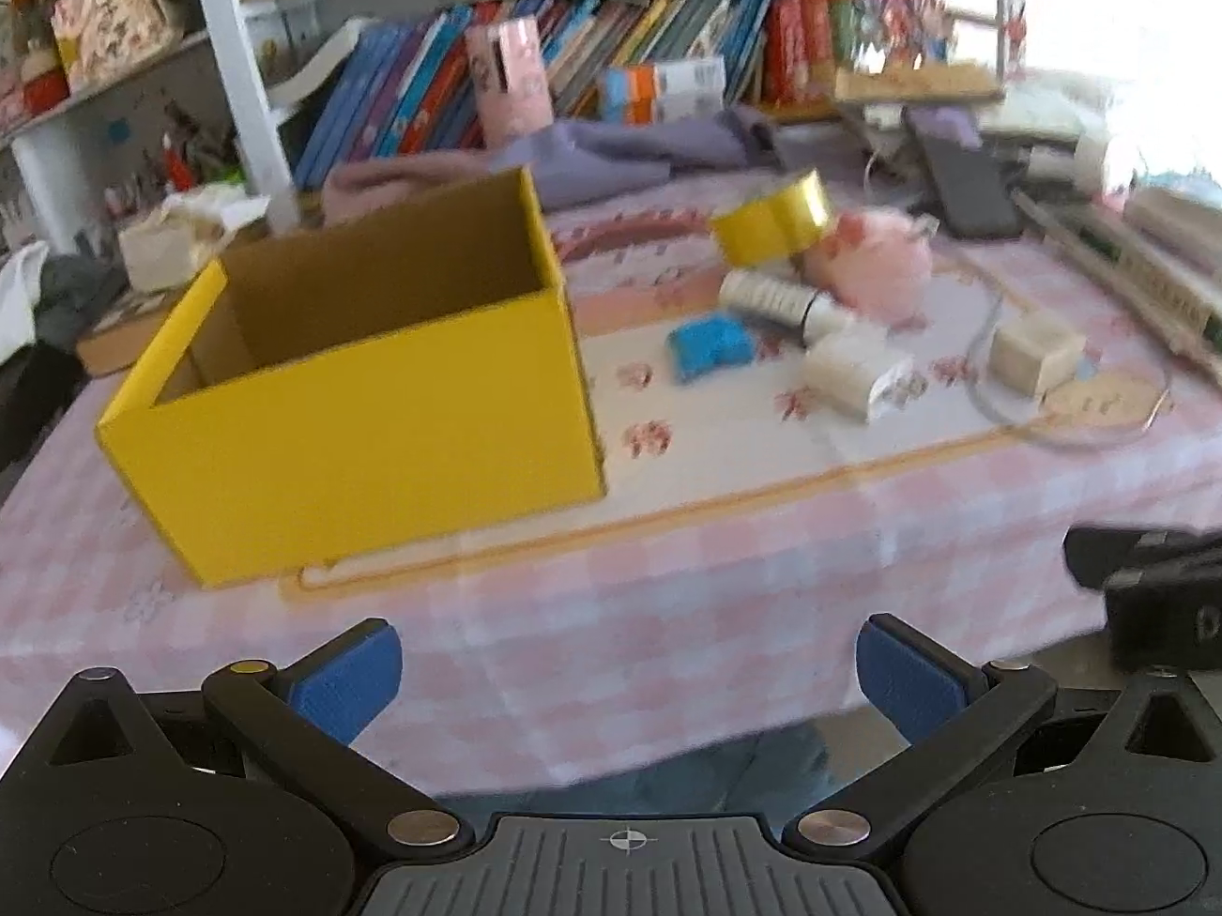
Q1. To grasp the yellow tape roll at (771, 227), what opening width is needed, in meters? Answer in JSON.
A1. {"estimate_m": 0.044}

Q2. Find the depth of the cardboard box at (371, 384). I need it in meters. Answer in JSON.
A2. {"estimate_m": 0.288}

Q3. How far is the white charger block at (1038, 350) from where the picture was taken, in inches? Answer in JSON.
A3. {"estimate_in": 14.1}

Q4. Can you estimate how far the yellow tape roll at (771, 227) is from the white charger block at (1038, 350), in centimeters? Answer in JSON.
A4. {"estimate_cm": 19.6}

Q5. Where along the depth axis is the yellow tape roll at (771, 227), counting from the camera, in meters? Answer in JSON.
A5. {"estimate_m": 0.454}

